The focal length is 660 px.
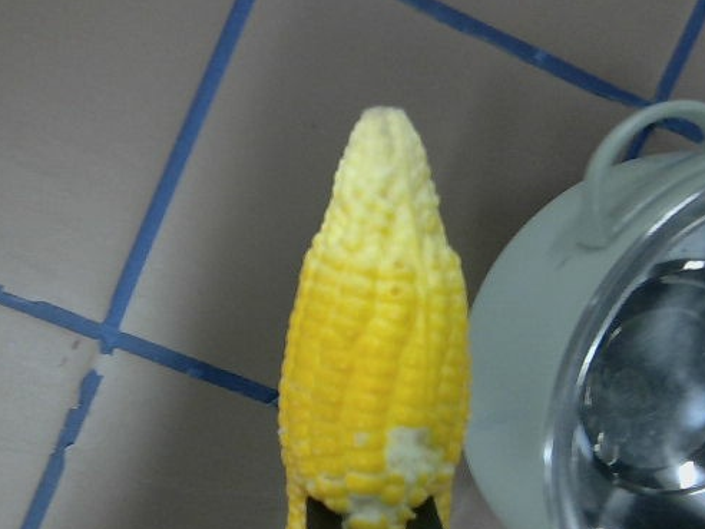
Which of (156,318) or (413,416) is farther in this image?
(156,318)

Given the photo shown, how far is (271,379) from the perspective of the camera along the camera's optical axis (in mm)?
382

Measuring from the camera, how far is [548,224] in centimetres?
30.5

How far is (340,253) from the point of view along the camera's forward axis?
0.148m

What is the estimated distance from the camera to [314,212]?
38.0 cm

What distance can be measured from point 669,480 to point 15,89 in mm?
418

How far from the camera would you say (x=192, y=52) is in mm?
365

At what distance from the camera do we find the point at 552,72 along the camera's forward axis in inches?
15.65

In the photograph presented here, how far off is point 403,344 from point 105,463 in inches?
11.40

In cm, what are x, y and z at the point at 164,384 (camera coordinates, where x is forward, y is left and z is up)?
(37.2, 10.8, -6.9)

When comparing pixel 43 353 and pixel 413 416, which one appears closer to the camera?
pixel 413 416

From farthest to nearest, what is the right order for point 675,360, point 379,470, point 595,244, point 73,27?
point 675,360
point 73,27
point 595,244
point 379,470

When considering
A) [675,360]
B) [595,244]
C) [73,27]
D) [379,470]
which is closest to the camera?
[379,470]

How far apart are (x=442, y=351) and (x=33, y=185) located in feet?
0.951

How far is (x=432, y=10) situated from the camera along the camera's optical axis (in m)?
0.384

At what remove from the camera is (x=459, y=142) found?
391mm

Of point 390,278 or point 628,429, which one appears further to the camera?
point 628,429

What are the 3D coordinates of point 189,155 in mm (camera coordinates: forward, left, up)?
(367, 90, 60)

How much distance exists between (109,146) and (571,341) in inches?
10.11

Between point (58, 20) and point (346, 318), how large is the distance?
0.969 ft

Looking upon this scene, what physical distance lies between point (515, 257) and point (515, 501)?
0.109 metres

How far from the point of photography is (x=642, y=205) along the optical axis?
268mm

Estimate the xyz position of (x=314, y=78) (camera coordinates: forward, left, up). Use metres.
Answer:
(0.376, 0.021, 0.104)
